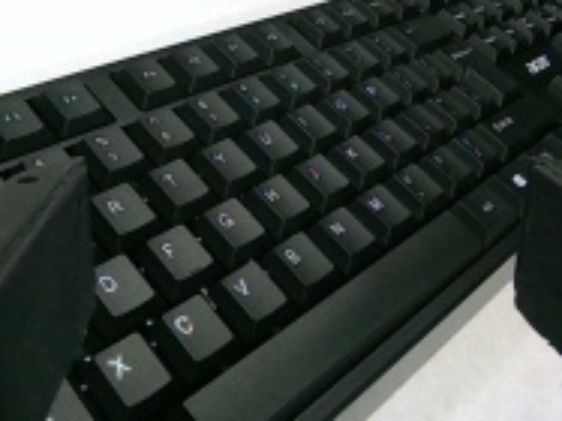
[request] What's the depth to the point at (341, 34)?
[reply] 26.4 centimetres
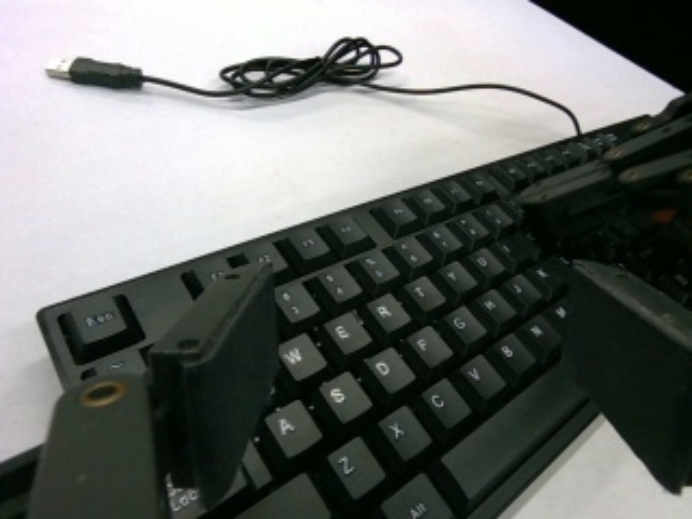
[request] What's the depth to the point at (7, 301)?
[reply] 17.2 centimetres
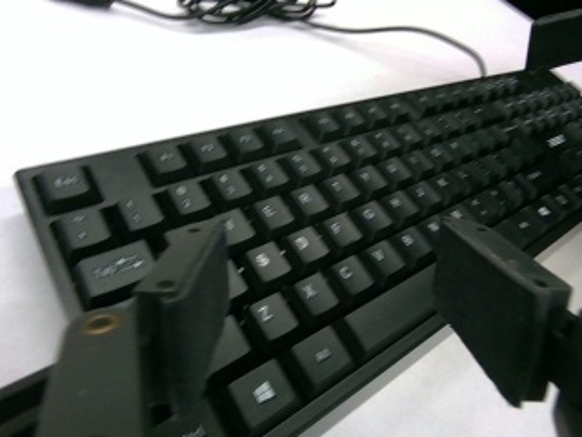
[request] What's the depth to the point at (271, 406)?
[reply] 11.9 centimetres
